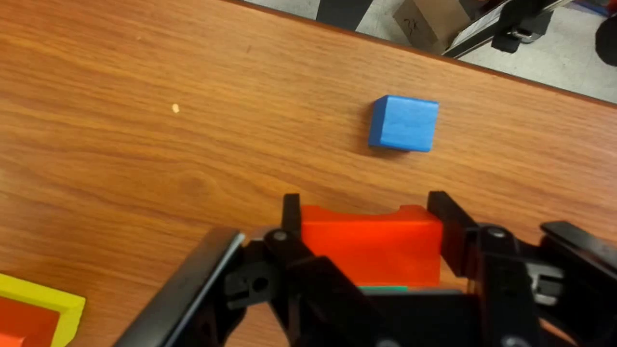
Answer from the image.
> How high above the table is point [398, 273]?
9.6 cm
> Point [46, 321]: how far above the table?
4.6 cm
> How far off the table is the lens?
24.1 cm
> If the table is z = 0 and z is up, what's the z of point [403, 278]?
9.6 cm
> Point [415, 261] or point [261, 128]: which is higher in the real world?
point [415, 261]
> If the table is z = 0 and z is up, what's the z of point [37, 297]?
1.6 cm
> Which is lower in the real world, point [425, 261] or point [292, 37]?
point [292, 37]
